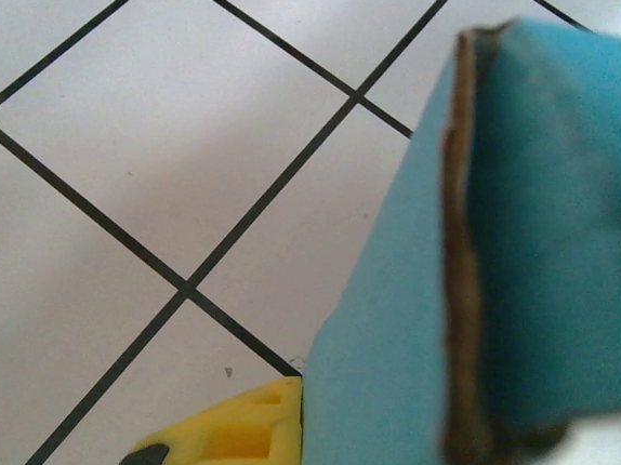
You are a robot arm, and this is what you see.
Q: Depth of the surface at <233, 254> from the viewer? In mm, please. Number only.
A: 147
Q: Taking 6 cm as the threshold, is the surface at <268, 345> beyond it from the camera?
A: yep
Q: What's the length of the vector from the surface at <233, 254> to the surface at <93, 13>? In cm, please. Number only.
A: 11.5
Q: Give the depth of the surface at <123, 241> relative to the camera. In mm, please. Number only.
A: 143
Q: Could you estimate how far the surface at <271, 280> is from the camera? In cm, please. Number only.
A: 14.6
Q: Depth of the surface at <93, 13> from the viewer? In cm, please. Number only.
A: 16.9
